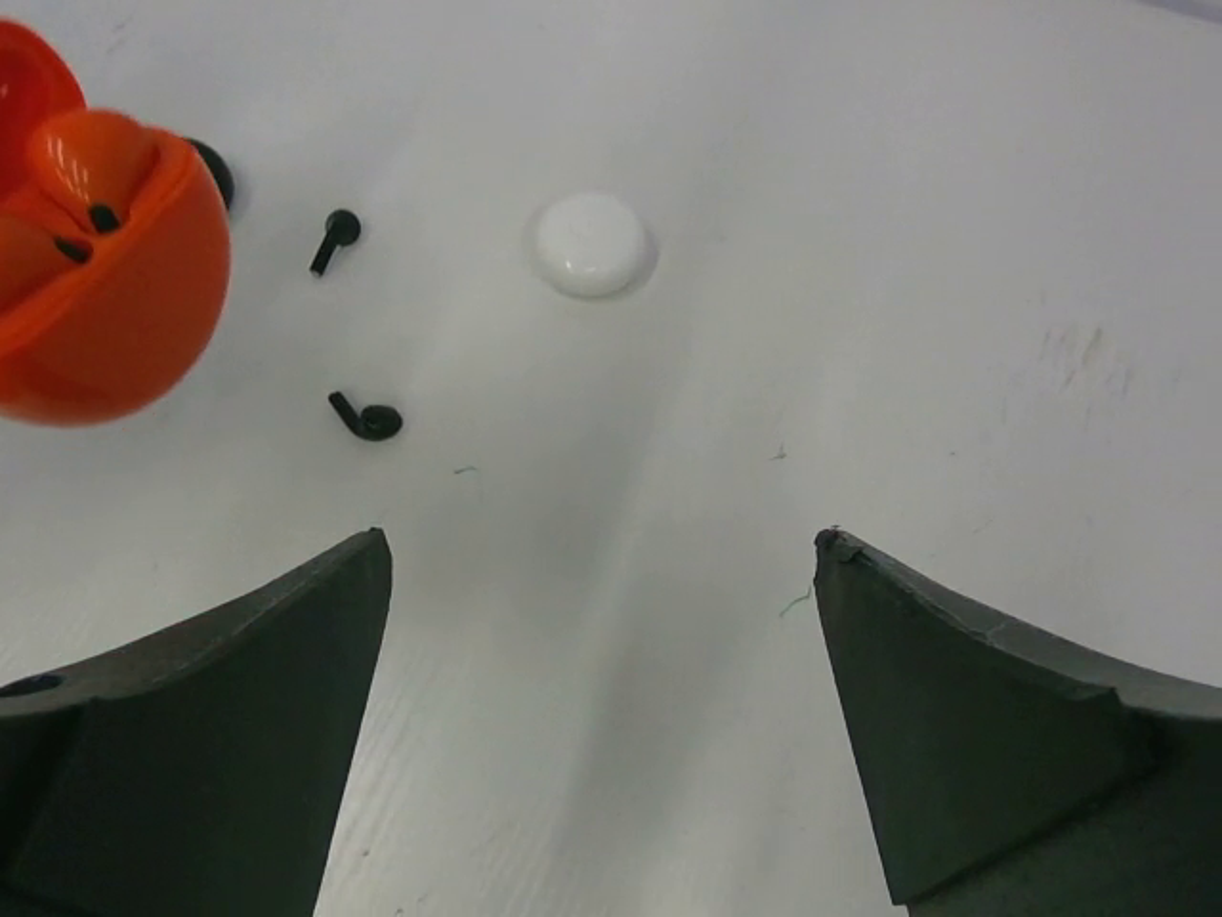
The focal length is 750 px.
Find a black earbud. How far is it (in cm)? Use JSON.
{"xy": [379, 421], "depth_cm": 29.2}
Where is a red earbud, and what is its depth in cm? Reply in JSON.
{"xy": [90, 157], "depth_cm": 10.1}
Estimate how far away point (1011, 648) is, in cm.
8.7
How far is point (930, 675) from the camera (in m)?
0.097
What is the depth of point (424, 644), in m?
0.267
